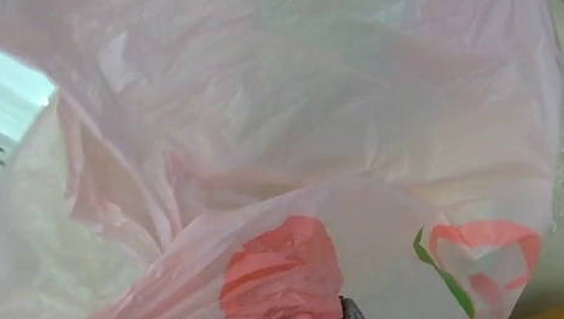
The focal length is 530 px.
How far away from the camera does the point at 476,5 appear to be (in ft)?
0.659

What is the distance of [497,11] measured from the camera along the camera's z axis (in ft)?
0.657

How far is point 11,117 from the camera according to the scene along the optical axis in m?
0.360

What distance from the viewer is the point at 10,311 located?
20.4cm

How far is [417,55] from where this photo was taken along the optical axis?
0.201 m

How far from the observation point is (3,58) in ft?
1.177

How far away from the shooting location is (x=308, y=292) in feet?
0.407

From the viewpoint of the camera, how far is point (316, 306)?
124 millimetres

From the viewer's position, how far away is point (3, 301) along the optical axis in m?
0.207
